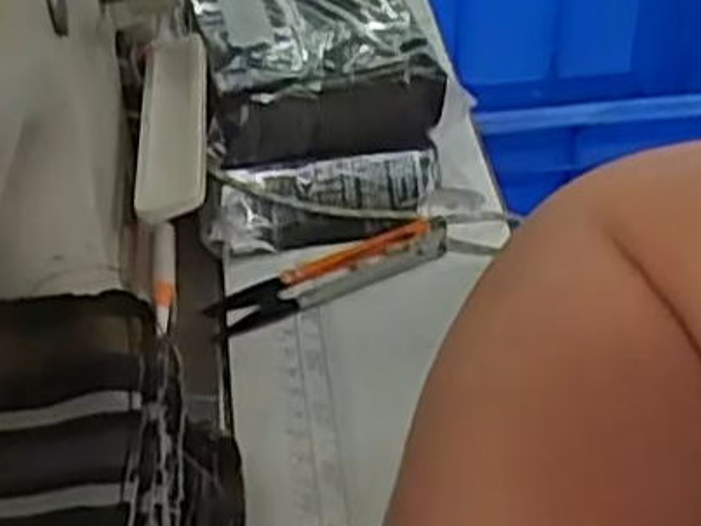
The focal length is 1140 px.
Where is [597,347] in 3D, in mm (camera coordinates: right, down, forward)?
(62, 21, 292)

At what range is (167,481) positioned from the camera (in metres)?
0.29

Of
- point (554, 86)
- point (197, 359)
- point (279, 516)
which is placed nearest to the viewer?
point (279, 516)

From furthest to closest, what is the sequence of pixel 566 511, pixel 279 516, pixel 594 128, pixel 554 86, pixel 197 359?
pixel 554 86
pixel 594 128
pixel 197 359
pixel 279 516
pixel 566 511

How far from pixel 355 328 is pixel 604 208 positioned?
0.12 meters

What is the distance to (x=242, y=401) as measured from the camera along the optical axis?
399mm

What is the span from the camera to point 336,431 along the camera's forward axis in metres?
0.39

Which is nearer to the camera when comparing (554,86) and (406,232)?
(406,232)

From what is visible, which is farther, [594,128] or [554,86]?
[554,86]

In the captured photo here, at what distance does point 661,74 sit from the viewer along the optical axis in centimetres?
98.6

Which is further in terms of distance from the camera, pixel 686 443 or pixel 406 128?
pixel 406 128

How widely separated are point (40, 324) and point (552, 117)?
364 mm

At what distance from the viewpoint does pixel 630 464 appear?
281mm

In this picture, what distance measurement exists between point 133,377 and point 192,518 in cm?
4.7

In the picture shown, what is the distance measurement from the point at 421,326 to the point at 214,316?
7.8cm

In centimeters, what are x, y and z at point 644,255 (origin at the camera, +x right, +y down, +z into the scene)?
(8.2, -0.2, 32.2)

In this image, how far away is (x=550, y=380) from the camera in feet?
0.95

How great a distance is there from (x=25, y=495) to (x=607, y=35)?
743 mm

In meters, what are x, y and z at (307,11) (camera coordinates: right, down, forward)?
(-0.018, -0.103, 0.463)

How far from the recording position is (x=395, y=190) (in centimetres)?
45.3

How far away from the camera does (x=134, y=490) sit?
0.28m

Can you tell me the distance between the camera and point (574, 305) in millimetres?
300
